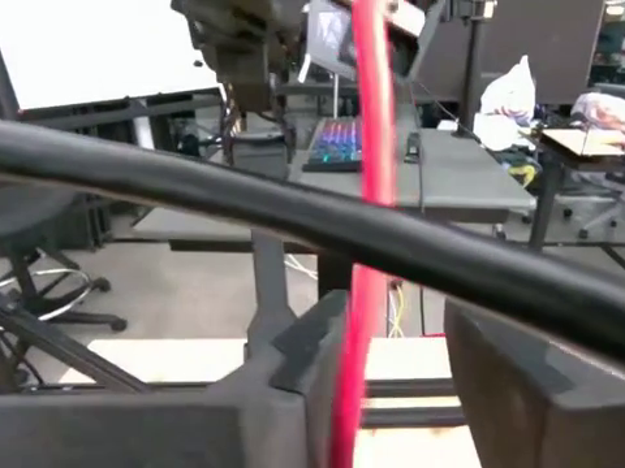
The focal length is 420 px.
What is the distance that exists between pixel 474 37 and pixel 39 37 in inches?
85.48

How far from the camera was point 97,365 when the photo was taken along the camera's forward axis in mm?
558

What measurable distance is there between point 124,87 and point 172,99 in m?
0.35

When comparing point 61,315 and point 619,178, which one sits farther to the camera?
point 619,178

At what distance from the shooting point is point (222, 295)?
2288mm

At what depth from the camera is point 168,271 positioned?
8.370ft

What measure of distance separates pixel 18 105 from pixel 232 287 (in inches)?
54.32

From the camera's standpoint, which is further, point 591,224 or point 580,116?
point 591,224

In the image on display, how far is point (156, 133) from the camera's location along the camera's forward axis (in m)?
3.13

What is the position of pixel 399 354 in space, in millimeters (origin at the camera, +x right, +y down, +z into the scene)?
(146, 202, 691)

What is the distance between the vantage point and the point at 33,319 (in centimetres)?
54.2

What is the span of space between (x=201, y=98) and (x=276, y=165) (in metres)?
2.71

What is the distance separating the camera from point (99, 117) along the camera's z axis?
2545mm

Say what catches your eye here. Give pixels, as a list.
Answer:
- cord (371, 170)

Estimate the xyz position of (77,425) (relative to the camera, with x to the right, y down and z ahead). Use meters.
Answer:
(-0.020, 0.016, 0.038)

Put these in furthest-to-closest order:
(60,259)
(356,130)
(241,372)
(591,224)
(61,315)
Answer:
(591,224)
(60,259)
(61,315)
(356,130)
(241,372)

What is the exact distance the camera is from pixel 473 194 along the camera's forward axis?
784 millimetres

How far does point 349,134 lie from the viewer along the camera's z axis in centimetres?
106.1
